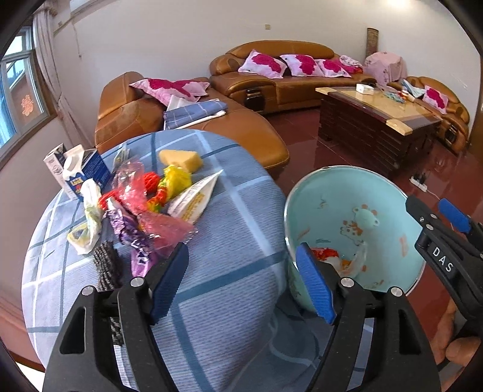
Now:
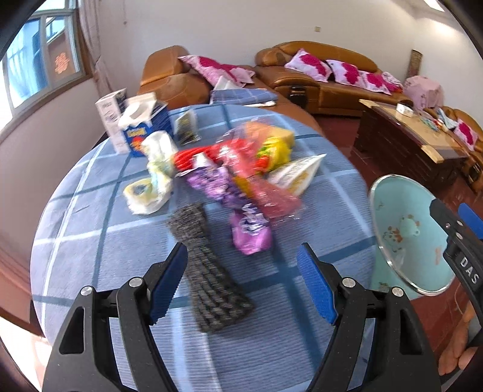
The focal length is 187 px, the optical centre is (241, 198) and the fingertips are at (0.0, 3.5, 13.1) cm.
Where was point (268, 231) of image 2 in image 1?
[150, 263]
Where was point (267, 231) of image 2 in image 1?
[149, 262]
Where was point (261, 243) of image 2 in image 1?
[145, 273]
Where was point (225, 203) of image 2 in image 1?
[122, 241]
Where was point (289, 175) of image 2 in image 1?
[183, 201]
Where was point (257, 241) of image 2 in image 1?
[144, 272]
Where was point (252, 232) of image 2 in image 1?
[144, 263]
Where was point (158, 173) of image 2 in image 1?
[89, 218]
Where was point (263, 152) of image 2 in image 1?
[161, 183]
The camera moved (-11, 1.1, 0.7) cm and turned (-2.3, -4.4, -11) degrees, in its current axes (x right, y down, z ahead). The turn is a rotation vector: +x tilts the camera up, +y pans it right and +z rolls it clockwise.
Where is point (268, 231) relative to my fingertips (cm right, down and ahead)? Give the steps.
In image 1: (150, 263)
Lens distortion: too large to triangulate
Depth ≈ 16.2 cm
Right of the camera = (x − centre x) × depth / focal length = (268 − 241) × 16.2 / 187 = 2.3 cm
Down from the camera = (y − centre y) × depth / focal length = (231 − 198) × 16.2 / 187 = 2.9 cm
From the fingertips = (right, down, depth) − fingertips = (2.3, 2.9, 16.2) − (0.0, 3.5, 13.1) = (2.3, -0.6, 3.1) cm
If I closed now, would that point be between the fingertips? no
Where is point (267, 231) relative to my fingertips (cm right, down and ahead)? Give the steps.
In image 1: (149, 262)
Lens distortion: too large to triangulate
Depth ≈ 16.1 cm
Right of the camera = (x − centre x) × depth / focal length = (267 − 241) × 16.1 / 187 = 2.2 cm
Down from the camera = (y − centre y) × depth / focal length = (231 − 198) × 16.1 / 187 = 2.8 cm
From the fingertips = (right, down, depth) − fingertips = (2.2, 2.8, 16.1) − (0.0, 3.5, 13.1) = (2.2, -0.7, 3.0) cm
If I closed now, would that point be between the fingertips? no
